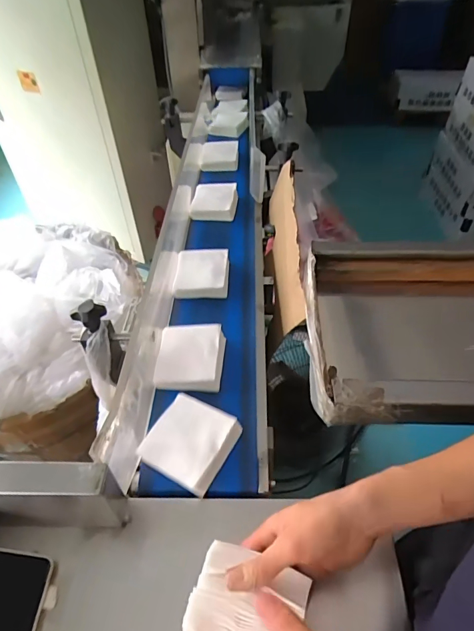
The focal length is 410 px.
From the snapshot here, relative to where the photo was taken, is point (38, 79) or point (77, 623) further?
point (38, 79)

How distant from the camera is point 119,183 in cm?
168.9

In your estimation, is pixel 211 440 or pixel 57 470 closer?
pixel 57 470

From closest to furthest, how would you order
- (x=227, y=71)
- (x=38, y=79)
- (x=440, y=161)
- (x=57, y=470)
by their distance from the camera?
(x=57, y=470) < (x=227, y=71) < (x=38, y=79) < (x=440, y=161)

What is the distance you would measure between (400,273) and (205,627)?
0.54 meters

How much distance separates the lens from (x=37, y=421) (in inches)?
33.83

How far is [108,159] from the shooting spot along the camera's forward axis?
5.322ft

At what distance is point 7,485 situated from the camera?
0.40 m

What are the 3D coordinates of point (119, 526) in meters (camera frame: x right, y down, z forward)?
(-0.134, 0.241, 0.467)

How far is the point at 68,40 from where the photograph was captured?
1.33 metres

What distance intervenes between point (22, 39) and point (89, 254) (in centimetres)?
96.5

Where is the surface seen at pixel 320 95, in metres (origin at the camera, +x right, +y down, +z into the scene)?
(0.528, -1.397, 2.600)

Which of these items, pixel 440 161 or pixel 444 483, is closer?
pixel 444 483

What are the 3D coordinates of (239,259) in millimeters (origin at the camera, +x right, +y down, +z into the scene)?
(5, -110, 799)

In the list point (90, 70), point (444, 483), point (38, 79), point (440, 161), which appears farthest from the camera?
point (440, 161)

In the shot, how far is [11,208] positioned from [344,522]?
224.0 cm

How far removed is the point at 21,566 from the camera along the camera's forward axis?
0.42 meters

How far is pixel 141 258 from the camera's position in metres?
1.91

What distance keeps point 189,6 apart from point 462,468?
150.3cm

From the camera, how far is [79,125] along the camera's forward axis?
1.61 m

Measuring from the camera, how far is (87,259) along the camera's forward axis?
1.03 metres

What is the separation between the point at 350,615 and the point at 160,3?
5.476 ft

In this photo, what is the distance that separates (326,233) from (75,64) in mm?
1149
